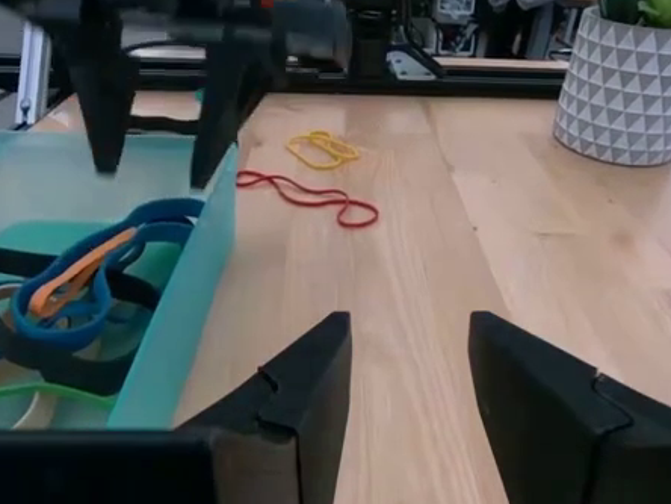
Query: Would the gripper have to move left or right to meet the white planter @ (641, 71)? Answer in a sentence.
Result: Horizontally, the white planter @ (641, 71) is offset from the gripper to the right.
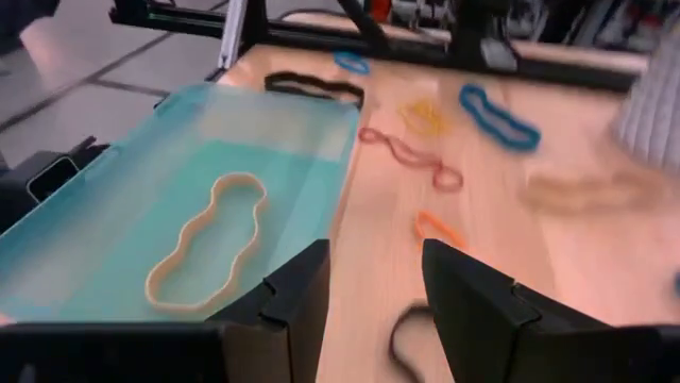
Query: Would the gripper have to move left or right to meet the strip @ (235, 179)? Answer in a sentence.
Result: Horizontally, the strip @ (235, 179) is offset from the gripper to the left.
